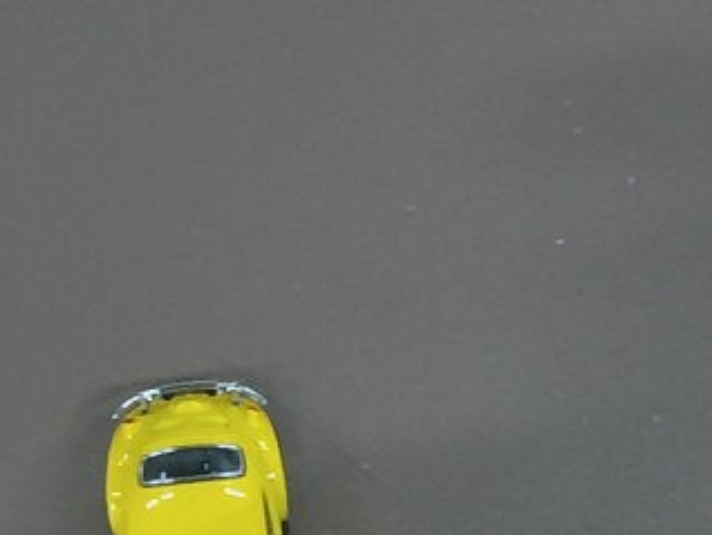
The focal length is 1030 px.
Along the viewing direction, how far away is the point at (381, 285)? A rough figure will do.

The estimated depth of the point at (381, 285) from the camera is 30 centimetres.

the depth at the point at (619, 202)? A rough figure will do.

The depth of the point at (619, 202) is 32 centimetres.

In the actual world, the point at (540, 142) is how far from the point at (5, 5)? A rough figure will do.

The estimated distance from the point at (5, 5) to the point at (540, 142) is 17 centimetres.

How far away from the viewer does the point at (316, 428) sit? A rough figure will do.

The point at (316, 428) lies at roughly 29 centimetres from the camera.

Say the depth of the point at (5, 5). A rough figure will do.

The z-distance from the camera to the point at (5, 5) is 31 centimetres.

Report the depth value at the point at (540, 142). A rough figure will do.

In camera coordinates, the point at (540, 142) has a depth of 32 centimetres.

Say whether the point at (153, 242) is located less than 20 centimetres from the camera that shot this. Yes or no?

no

